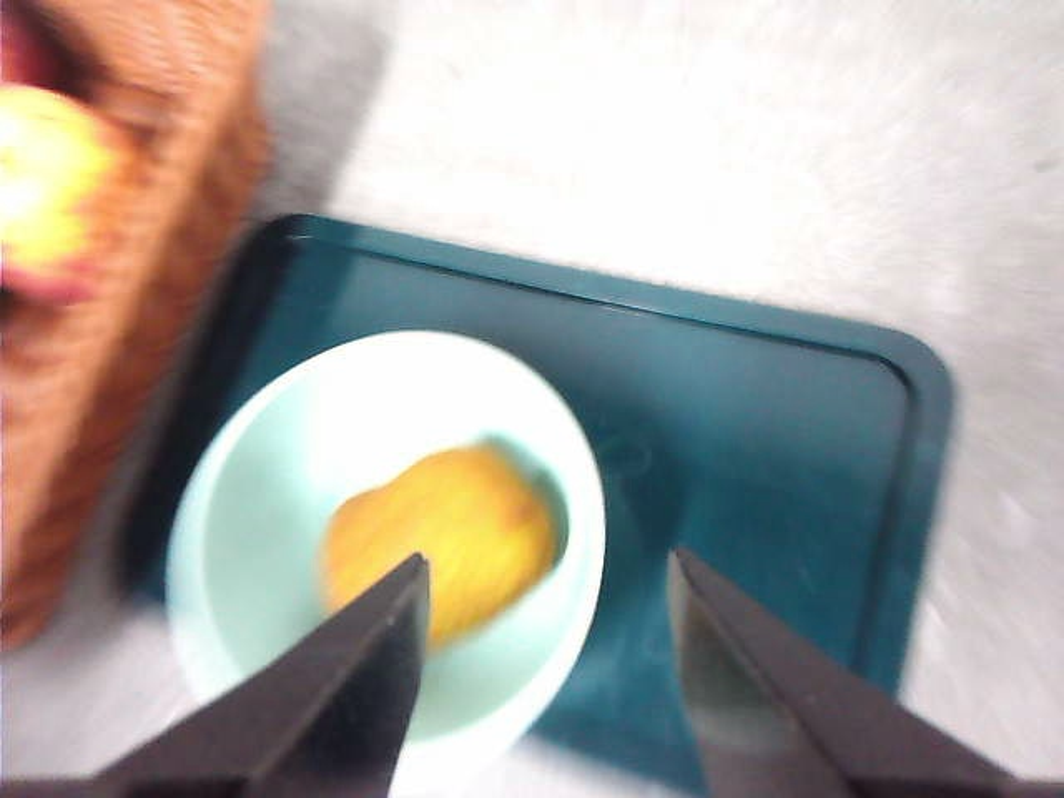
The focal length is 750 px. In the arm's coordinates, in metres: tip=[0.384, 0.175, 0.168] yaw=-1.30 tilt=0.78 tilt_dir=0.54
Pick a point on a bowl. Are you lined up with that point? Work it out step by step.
Bowl: at (283, 501)
Spot straight below the gripper: (646, 634)
Error right in the picture ≈ -0.109 m
Error up in the picture ≈ 0.038 m
Picture right, in the arm's axes = (cos(yaw), sin(yaw)) = (cos(-1.30), sin(-1.30)) = (0.267, -0.964)
Picture up, in the arm's axes = (-sin(yaw), cos(yaw)) = (0.964, 0.267)
Move = error right * picture right + error up * picture up = -0.109 * (0.267, -0.964) + 0.038 * (0.964, 0.267) = (0.008, 0.115) m
Target = tip + move = (0.384, 0.175) + (0.008, 0.115) = (0.392, 0.290) m
Length of the move = sqrt(0.008^2 + 0.115^2) = 0.115 m
Lined up (within 0.02 m)? 0.115 >= 0.02, so no
